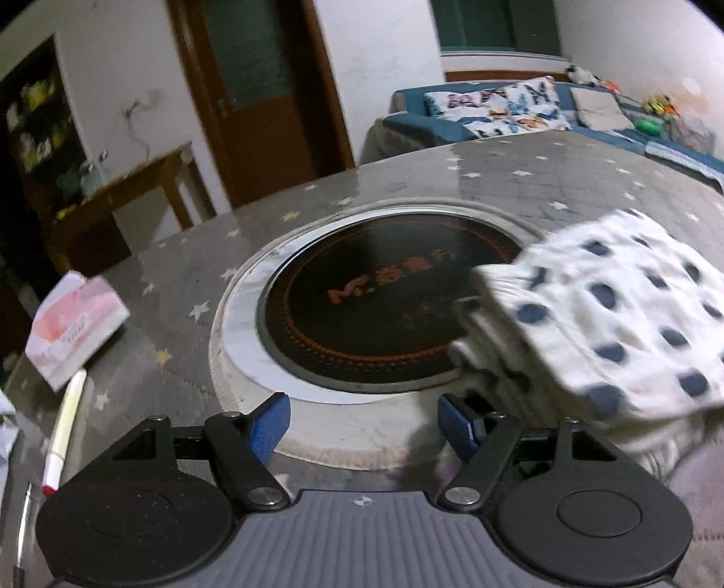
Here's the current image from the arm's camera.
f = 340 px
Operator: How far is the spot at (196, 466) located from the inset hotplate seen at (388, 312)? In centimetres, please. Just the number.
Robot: 17
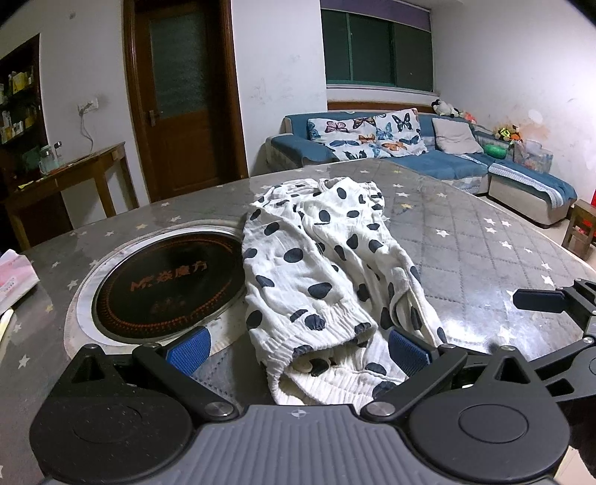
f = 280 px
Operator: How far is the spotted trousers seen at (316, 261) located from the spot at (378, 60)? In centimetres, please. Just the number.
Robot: 353
